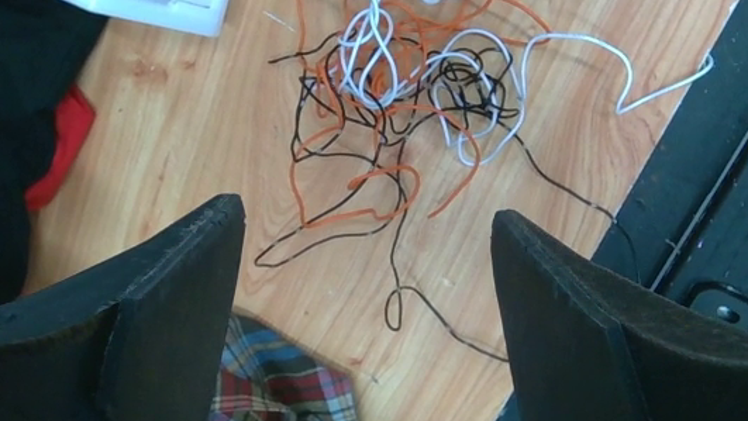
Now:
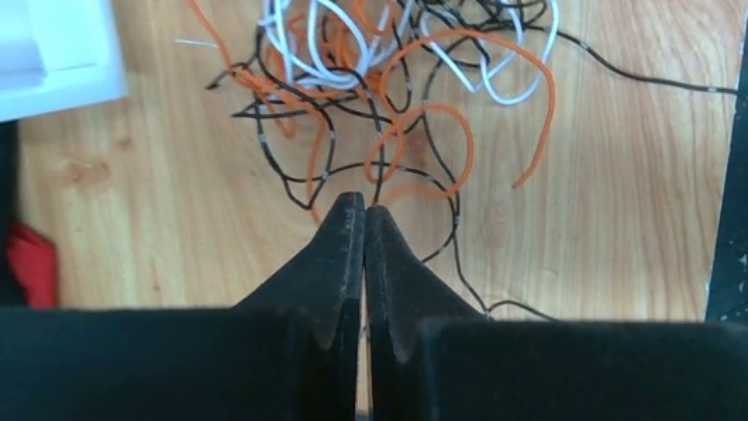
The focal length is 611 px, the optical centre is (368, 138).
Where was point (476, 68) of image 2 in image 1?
[457, 130]
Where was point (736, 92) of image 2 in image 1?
[611, 215]
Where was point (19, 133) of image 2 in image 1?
[109, 20]
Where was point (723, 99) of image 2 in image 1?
[604, 215]
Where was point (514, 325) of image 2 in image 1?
on the gripper
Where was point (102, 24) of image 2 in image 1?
out of view
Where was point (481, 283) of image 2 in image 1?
[401, 269]
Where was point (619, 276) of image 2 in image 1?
[491, 304]
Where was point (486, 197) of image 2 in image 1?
[430, 214]
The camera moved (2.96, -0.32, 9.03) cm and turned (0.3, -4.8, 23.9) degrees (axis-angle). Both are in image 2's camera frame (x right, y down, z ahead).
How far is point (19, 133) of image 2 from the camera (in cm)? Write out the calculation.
Same point in image 1: (109, 20)
Lens distortion: small
Corrected for the turn = (109, 20) rotated by (-0.3, 4.8, -23.9) degrees = (143, 128)
Parallax in x = 143 − 19 = 124 px
Pixels from centre = 143 − 368 = -225 px
Depth = (focal length × move right − pixels from centre × move ahead) ÷ parallax = (611 × 2.96 − (-225) × 9.03) ÷ 124 = (1808.56 − (-2031.75)) ÷ 124 = 3840.31 ÷ 124 = 31.0 cm
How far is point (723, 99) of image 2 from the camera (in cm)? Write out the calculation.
Same point in image 1: (604, 215)
Lens distortion: small
Corrected for the turn = (604, 215) rotated by (-0.3, 4.8, -23.9) degrees = (676, 104)
Parallax in x = 676 − 723 = -47 px
Pixels from centre = 676 − 368 = 308 px
Depth = (focal length × move right − pixels from centre × move ahead) ÷ parallax = (611 × 2.96 − 308 × 9.03) ÷ (-47) = (1808.56 − 2781.24) ÷ (-47) = -972.68 ÷ (-47) = 20.7 cm
